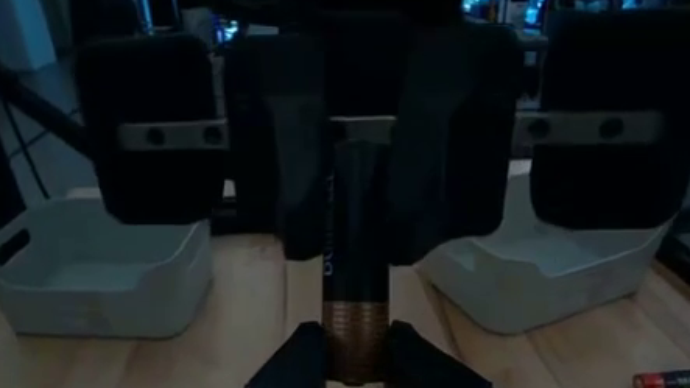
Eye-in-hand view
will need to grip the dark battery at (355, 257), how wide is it About 13 millimeters.
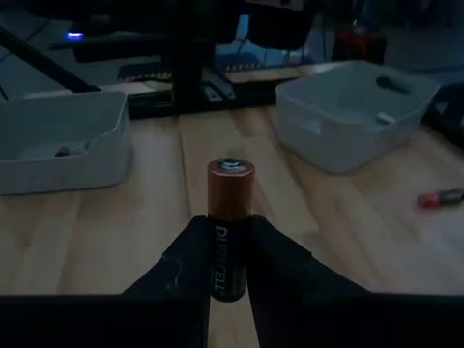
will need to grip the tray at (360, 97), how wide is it About 193 millimeters.
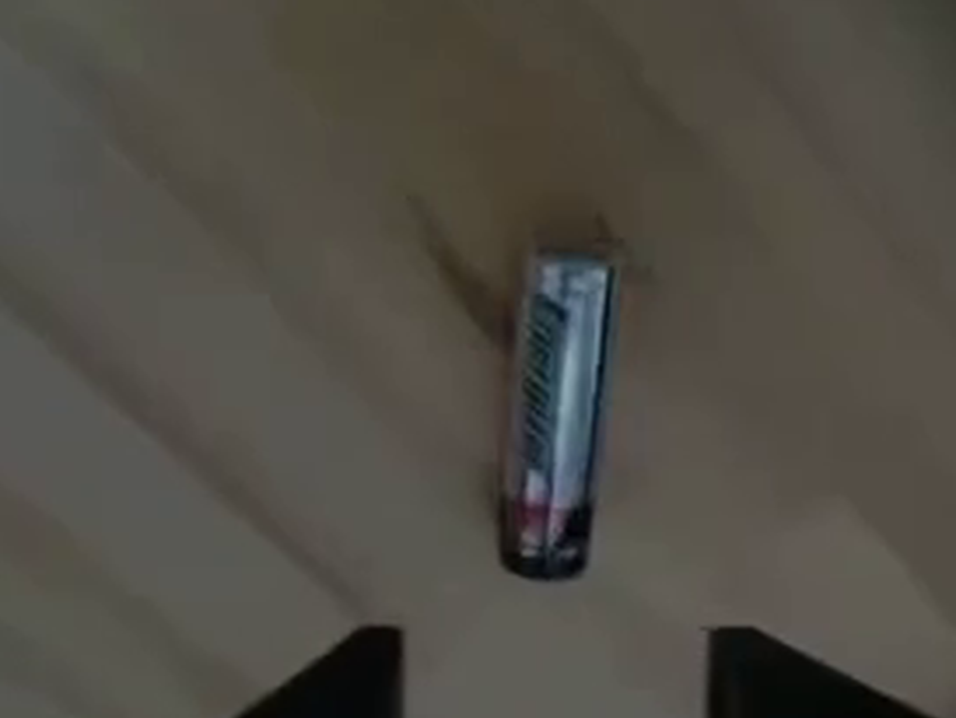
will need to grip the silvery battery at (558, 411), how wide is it About 13 millimeters.
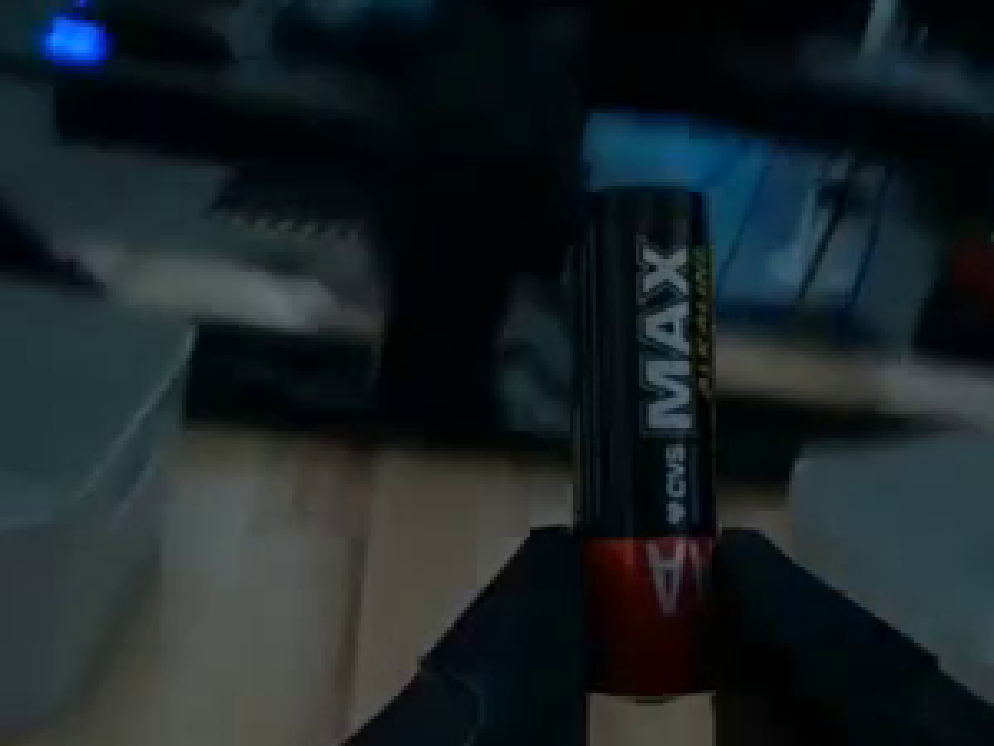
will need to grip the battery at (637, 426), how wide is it About 13 millimeters.
